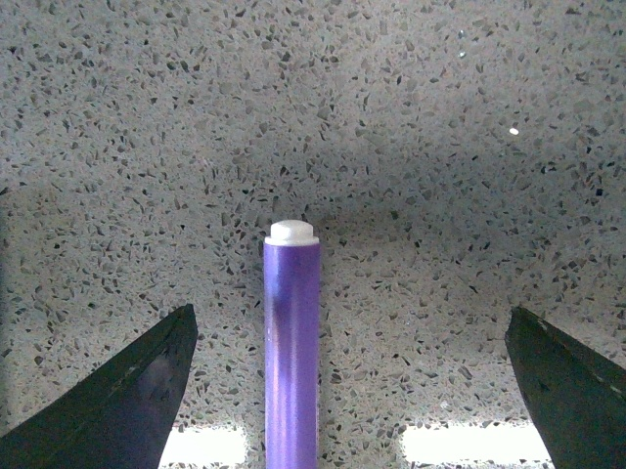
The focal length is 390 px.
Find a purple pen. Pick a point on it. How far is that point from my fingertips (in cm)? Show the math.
Where the fingertips would meet: at (347, 322), depth ≈ 10.2 cm
Purple pen: at (291, 264), depth ≈ 10.5 cm
Ahead = object depth − fingertip depth = 10.5 − 10.2 = 0.3 cm
Right of the fingertips ≈ -1.4 cm
Down from the fingertips ≈ -1.5 cm
Total distance = √(ahead² + right² + down²) = √(0.3² + (-1.4)² + (-1.5)²) = 2.1 cm
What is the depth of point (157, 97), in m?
0.115
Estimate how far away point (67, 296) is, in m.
0.123
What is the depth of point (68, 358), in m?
0.124
